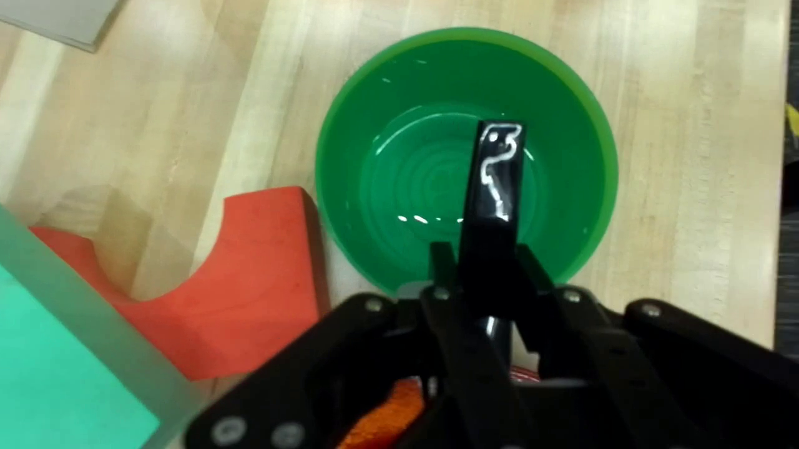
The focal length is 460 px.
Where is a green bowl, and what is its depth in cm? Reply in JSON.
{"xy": [456, 77], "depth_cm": 21.0}
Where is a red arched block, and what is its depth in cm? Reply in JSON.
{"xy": [220, 323], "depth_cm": 19.0}
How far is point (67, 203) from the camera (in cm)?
24.3
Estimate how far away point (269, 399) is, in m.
0.086
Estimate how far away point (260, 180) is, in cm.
24.3
